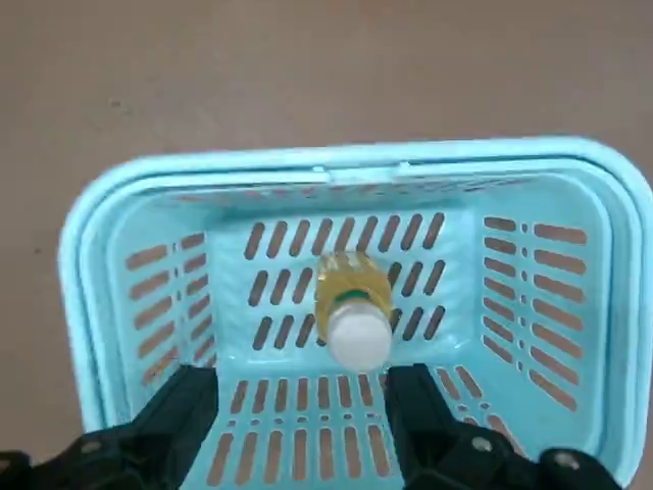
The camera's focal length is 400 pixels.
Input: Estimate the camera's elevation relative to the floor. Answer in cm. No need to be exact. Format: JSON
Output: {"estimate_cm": 39}
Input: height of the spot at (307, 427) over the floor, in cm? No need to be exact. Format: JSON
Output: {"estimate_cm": 10}
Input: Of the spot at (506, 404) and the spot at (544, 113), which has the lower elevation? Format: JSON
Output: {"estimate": "spot at (544, 113)"}
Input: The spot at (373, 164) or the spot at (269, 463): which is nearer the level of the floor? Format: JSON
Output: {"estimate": "spot at (269, 463)"}
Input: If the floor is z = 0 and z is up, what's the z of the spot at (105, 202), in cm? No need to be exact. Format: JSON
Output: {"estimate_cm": 18}
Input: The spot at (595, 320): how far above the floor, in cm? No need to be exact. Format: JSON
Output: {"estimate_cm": 16}
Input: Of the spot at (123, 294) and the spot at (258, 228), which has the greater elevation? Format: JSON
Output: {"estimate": "spot at (123, 294)"}
